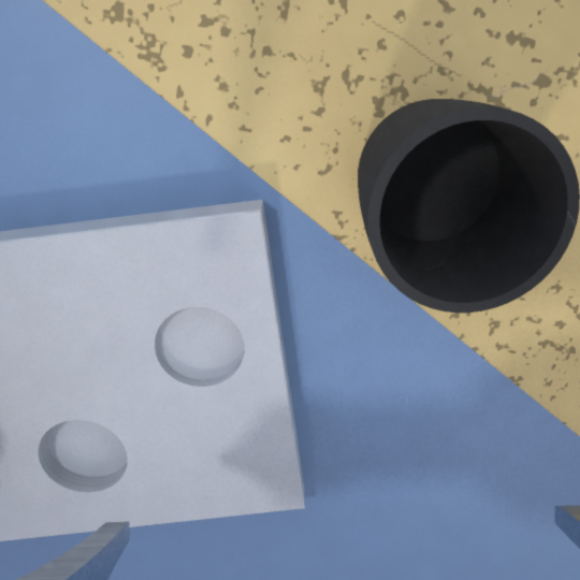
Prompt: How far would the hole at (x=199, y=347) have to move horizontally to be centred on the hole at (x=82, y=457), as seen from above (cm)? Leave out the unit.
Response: 6

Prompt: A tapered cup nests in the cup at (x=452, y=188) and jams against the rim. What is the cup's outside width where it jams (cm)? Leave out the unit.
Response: 4

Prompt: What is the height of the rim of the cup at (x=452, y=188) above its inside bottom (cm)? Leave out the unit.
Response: 4

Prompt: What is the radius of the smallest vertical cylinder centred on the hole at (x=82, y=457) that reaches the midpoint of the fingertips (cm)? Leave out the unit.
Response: 8

